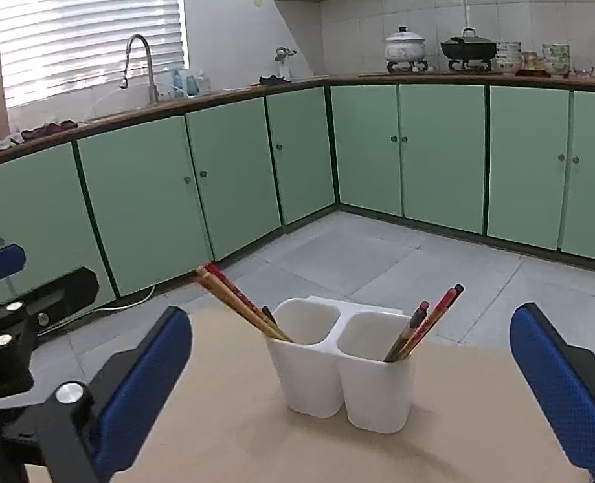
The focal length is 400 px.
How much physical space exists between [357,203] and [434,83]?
0.867m

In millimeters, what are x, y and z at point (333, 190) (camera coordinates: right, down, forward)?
(210, -302, 2333)

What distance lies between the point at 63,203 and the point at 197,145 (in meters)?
0.628

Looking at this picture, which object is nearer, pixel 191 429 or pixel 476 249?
pixel 191 429

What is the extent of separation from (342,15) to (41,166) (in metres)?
2.191

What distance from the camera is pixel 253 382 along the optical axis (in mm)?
493

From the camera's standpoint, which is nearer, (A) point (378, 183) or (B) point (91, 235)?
(B) point (91, 235)

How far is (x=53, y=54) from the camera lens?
1552 millimetres

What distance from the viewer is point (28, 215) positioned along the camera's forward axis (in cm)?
126.4

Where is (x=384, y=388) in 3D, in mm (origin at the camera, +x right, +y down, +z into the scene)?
(77, 140, 350)

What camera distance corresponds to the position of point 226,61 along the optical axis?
2.211 m

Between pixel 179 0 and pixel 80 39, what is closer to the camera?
pixel 80 39

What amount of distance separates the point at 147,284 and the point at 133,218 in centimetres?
30.1

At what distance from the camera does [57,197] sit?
132.8cm

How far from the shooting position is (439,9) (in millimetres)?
1914

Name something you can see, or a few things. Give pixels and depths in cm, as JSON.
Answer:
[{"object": "white two-compartment utensil holder", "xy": [344, 368], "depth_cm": 35.7}]

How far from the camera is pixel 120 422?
0.084 meters

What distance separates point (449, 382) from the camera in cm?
43.5
